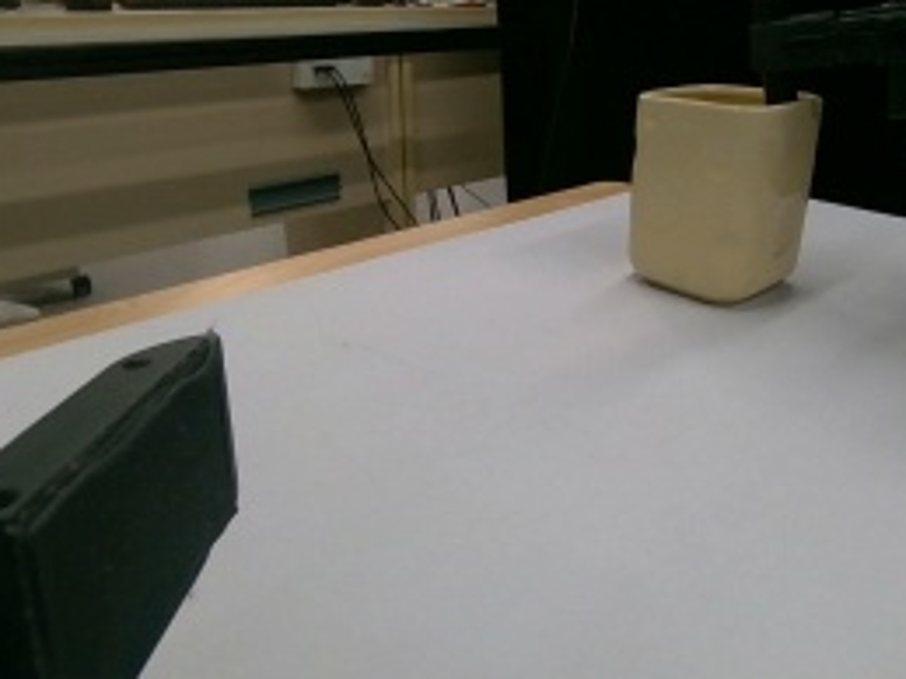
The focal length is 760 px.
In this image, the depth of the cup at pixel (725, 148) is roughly 389 millimetres.
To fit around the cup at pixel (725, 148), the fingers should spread 99 millimetres.
